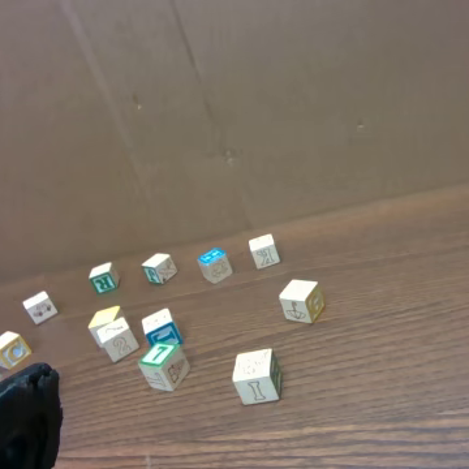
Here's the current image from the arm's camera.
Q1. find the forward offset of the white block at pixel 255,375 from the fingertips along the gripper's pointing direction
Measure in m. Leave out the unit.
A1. 0.179

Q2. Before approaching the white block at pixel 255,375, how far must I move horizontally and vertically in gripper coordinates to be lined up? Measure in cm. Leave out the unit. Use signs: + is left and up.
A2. [2.0, -16.5]

